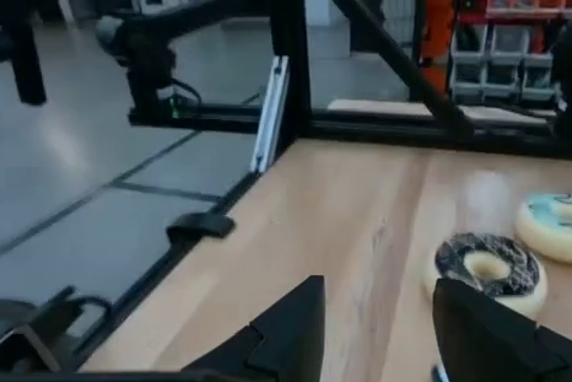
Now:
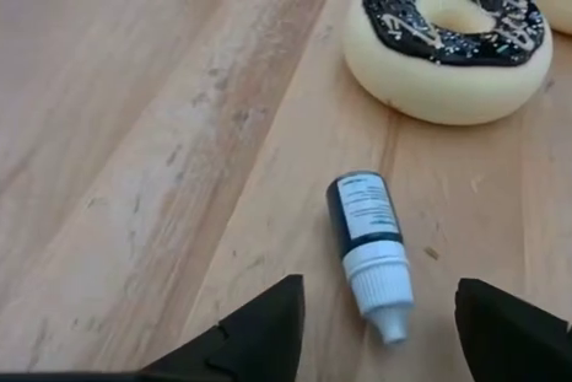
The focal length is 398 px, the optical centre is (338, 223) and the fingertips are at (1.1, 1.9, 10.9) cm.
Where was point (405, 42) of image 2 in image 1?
[462, 286]
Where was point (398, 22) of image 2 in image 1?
[456, 276]
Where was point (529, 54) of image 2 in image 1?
[532, 288]
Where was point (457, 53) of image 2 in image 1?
[491, 292]
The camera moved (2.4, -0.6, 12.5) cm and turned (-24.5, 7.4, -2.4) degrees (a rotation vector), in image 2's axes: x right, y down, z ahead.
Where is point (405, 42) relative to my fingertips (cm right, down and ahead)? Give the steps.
Same point in image 1: (462, 286)
Lens distortion: small
With the camera's turn undone = (462, 286) rotated by (24.5, -7.4, 2.4) degrees = (410, 117)
Shift in y = 117 - 42 = 75 px
Pixels from centre = 117 - 223 = -106 px
Depth = (focal length * move down - pixels from centre * move ahead) / shift = (398 * (-0.6) - (-106) * 12.5) / 75 = (-238.8 - (-1325)) / 75 = 1086.2 / 75 = 14.5 cm
Right of the camera = (x - centre x) * depth / focal length = (405 - 338) * 14.5 / 398 = 2.4 cm
Down from the camera = (y - centre y) * depth / focal length = (42 - 223) * 14.5 / 398 = -6.6 cm
Offset = (right, down, depth) - fingertips = (2.4, -6.6, 14.5) - (1.1, 1.9, 10.9) = (1.3, -8.5, 3.6) cm
Would the fingertips close on that exact spot? no
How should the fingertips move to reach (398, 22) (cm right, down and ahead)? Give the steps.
Same point in image 1: (456, 276)
Lens distortion: small
With the camera's turn undone = (456, 276) rotated by (24.5, -7.4, 2.4) degrees = (405, 107)
Shift in y = 107 - 22 = 85 px
Pixels from centre = 107 - 223 = -116 px
Depth = (focal length * move down - pixels from centre * move ahead) / shift = (398 * (-0.6) - (-116) * 12.5) / 85 = (-238.8 - (-1450)) / 85 = 1211.2 / 85 = 14.2 cm
Right of the camera = (x - centre x) * depth / focal length = (398 - 338) * 14.2 / 398 = 2.1 cm
Down from the camera = (y - centre y) * depth / focal length = (22 - 223) * 14.2 / 398 = -7.2 cm
Offset = (right, down, depth) - fingertips = (2.1, -7.2, 14.2) - (1.1, 1.9, 10.9) = (1.0, -9.1, 3.3) cm
Would the fingertips close on that exact spot? no
